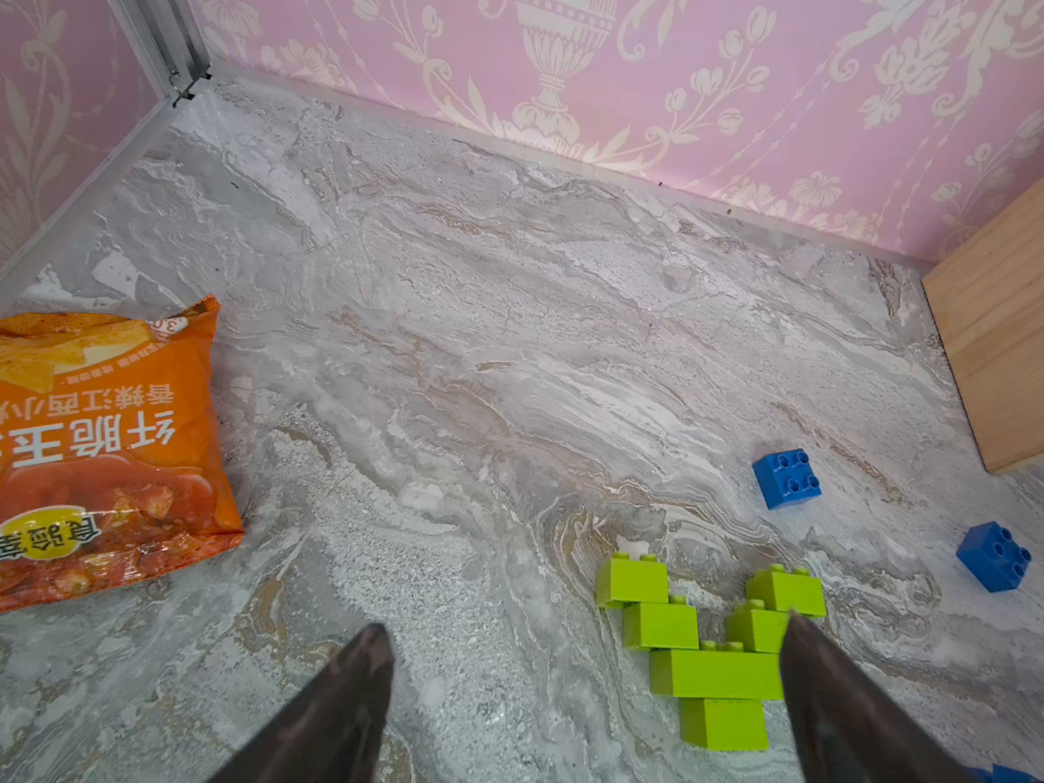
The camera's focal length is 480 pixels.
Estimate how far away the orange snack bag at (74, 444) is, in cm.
21.9
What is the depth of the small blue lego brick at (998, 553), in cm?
34.2
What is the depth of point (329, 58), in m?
0.426
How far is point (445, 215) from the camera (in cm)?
38.4
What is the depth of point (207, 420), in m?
0.242
